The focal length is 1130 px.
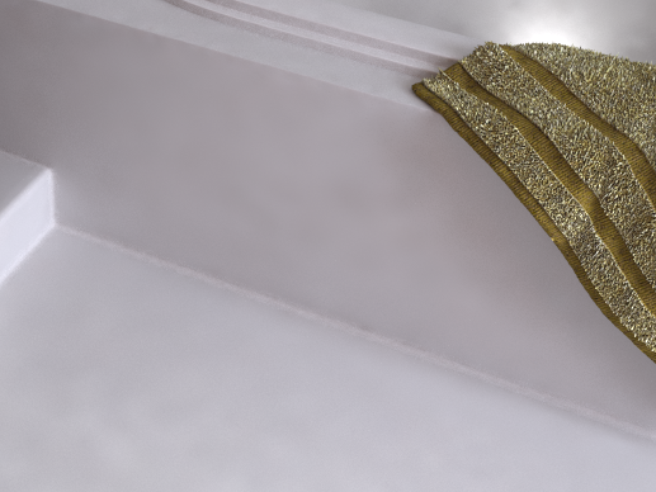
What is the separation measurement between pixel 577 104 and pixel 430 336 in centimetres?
46

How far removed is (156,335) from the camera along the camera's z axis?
1825 mm

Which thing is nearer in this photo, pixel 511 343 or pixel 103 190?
pixel 511 343

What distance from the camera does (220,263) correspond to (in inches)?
75.3

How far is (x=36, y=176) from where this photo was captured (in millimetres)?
1904

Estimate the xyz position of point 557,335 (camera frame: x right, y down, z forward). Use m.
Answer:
(0.34, 0.13, 1.75)

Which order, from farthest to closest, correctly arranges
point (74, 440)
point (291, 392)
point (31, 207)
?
point (31, 207), point (291, 392), point (74, 440)

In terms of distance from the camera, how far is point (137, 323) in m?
1.84

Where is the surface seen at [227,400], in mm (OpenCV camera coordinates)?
(-155, 237, 1739)

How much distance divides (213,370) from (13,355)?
0.32 meters

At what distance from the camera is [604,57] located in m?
1.65

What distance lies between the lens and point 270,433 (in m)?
1.70

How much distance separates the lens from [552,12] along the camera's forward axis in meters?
2.35

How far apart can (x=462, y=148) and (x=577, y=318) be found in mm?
320

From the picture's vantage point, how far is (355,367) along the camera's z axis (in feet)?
6.00

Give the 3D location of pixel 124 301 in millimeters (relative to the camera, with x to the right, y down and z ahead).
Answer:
(-341, 93, 1876)

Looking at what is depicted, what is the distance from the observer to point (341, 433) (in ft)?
5.64

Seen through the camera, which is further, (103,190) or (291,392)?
(103,190)

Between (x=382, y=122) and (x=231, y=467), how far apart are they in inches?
21.5

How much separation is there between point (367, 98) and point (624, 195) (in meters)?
0.37

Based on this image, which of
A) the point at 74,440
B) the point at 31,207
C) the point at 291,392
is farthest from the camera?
the point at 31,207

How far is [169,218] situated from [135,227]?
0.08 metres

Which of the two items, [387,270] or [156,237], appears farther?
[156,237]
